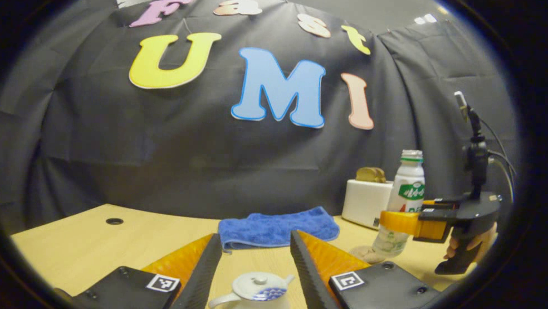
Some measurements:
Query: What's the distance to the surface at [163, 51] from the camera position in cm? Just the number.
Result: 49.0
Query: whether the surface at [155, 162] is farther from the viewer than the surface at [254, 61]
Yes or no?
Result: No.
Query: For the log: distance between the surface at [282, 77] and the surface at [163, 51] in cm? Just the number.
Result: 49.8
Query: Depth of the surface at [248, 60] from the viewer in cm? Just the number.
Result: 59.8
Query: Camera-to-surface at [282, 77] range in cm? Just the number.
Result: 63.9
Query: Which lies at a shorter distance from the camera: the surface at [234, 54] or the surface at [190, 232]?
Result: surface at [190, 232]
